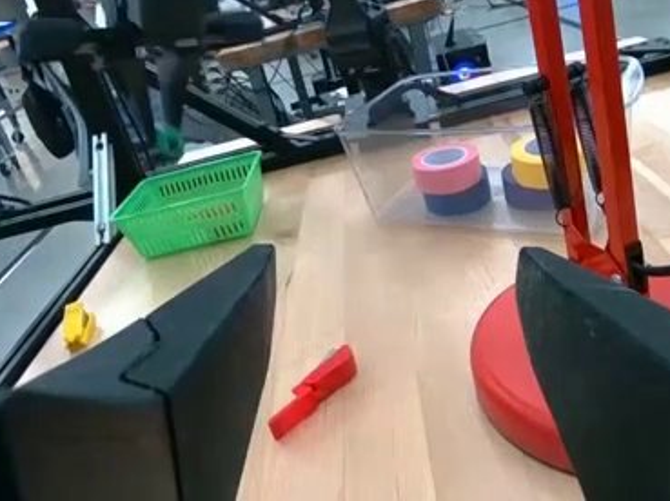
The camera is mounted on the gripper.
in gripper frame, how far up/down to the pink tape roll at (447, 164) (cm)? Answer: Down by 10.7 cm
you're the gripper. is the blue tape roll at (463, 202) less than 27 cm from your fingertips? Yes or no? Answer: No
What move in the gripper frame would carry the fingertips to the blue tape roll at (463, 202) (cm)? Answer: Right by 8.7 cm, down by 14.2 cm, forward by 35.9 cm
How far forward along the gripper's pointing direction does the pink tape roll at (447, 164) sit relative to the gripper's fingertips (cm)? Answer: ~35.5 cm
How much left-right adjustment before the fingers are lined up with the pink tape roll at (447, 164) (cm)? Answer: Right by 7.1 cm
